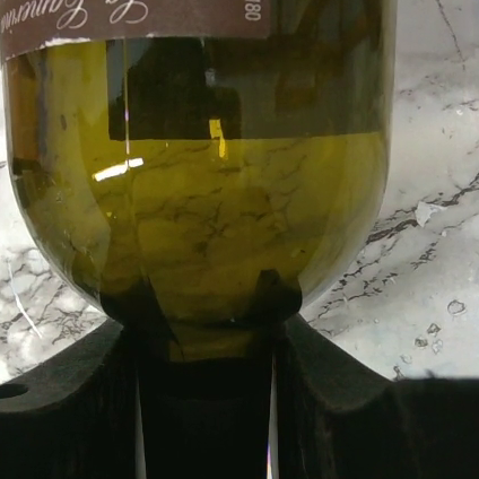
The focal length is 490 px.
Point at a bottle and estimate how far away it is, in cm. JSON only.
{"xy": [199, 76], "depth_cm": 6.9}
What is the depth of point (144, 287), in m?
0.083
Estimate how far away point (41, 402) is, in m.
0.065
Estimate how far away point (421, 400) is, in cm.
3.3
